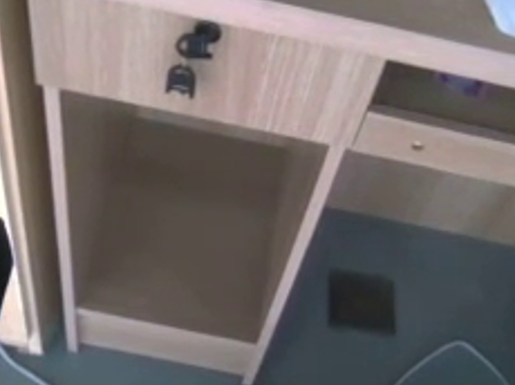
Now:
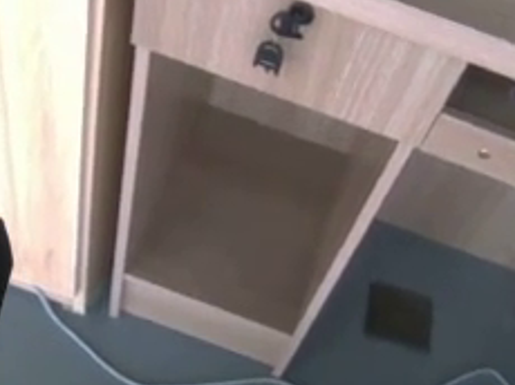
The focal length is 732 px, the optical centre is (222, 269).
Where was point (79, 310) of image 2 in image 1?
[35, 350]
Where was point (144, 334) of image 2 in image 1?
[104, 366]
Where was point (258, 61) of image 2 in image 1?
[171, 86]
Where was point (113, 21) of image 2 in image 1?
[12, 63]
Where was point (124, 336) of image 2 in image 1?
[83, 371]
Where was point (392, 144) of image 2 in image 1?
[324, 148]
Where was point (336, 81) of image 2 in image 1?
[256, 95]
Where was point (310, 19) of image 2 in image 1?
[216, 37]
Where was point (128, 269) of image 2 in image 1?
[79, 303]
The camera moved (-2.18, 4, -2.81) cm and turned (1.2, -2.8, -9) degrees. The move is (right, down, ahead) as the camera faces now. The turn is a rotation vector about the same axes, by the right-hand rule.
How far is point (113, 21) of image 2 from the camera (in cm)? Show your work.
Same point in image 1: (12, 63)
Lens distortion: small
With the camera's turn undone = (12, 63) rotated by (-1.2, 2.8, 9) degrees = (84, 55)
Shift in y = 55 - 21 = 34 px
Pixels from centre = 55 - 269 = -214 px
Depth = (focal length * move down - pixels from centre * move ahead) / shift = (732 * 4 - (-214) * (-2.81)) / 34 = (2928 - 601.34) / 34 = 2326.66 / 34 = 68.4 cm
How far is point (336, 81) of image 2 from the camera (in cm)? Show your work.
Same point in image 1: (256, 95)
Lens distortion: small
With the camera's turn undone = (256, 95) rotated by (-1.2, 2.8, 9) degrees = (317, 121)
Shift in y = 121 - 81 = 40 px
Pixels from centre = 121 - 269 = -148 px
Depth = (focal length * move down - pixels from centre * move ahead) / shift = (732 * 4 - (-148) * (-2.81)) / 40 = (2928 - 415.88) / 40 = 2512.12 / 40 = 62.8 cm
